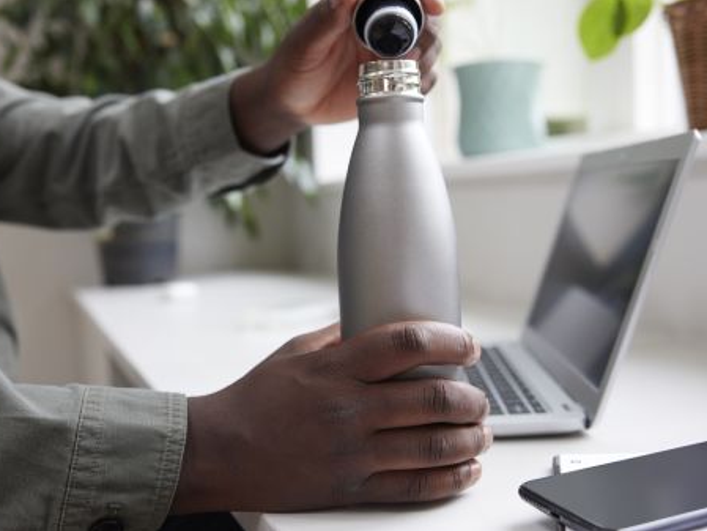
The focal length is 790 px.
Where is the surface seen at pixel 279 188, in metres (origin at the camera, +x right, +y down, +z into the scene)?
(-0.20, -0.21, 2.12)

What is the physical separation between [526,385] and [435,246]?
26 centimetres

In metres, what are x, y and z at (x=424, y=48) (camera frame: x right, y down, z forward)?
(0.06, -0.18, 0.64)

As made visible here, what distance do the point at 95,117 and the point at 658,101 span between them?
92 centimetres

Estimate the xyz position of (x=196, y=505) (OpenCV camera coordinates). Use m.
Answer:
(-0.09, 0.13, 0.43)

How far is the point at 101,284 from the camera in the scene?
192 cm

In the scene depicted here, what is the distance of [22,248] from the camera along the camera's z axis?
1.95 m

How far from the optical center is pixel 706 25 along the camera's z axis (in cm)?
81

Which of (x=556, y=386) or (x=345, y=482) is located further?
(x=556, y=386)

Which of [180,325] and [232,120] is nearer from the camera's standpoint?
[232,120]

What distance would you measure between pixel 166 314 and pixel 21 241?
926mm

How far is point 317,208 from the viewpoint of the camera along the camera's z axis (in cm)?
190

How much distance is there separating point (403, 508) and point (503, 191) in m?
0.86

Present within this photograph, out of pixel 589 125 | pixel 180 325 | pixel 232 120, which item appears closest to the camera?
pixel 232 120

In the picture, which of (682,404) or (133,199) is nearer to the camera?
(682,404)

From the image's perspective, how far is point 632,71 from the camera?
133 centimetres

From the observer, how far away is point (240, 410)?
43 cm

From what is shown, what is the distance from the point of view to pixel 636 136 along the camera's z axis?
4.05 feet

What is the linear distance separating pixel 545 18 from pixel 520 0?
0.23 ft

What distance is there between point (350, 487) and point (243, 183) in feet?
1.87

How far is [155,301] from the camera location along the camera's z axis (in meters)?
1.38

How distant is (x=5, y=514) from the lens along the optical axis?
1.37 ft

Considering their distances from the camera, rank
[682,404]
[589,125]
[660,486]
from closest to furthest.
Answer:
[660,486], [682,404], [589,125]
